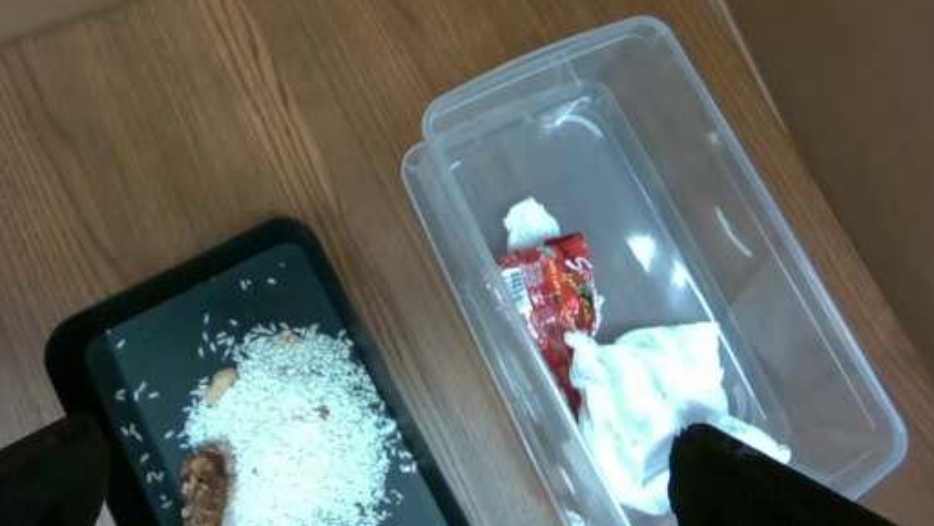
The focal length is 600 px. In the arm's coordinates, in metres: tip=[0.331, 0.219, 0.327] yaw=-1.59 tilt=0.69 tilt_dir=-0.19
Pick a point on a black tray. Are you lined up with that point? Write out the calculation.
Black tray: pixel (128, 344)
Where the gripper would land if lowered straight down: (322, 389)
Error right in the picture ≈ -0.133 m
Error up in the picture ≈ 0.028 m
Picture right, in the arm's axes = (cos(yaw), sin(yaw)) = (cos(-1.59), sin(-1.59)) = (-0.019, -1.000)
Picture up, in the arm's axes = (-sin(yaw), cos(yaw)) = (1.000, -0.019)
Move = error right × picture right + error up × picture up = -0.133 × (-0.019, -1.000) + 0.028 × (1.000, -0.019) = (0.031, 0.132) m
New position = tip + move = (0.331, 0.219) + (0.031, 0.132) = (0.362, 0.351) m
Length of the move = √(0.031² + 0.132²) = 0.136 m
Lined up (within 0.02 m)? 0.136 ≥ 0.02, so no
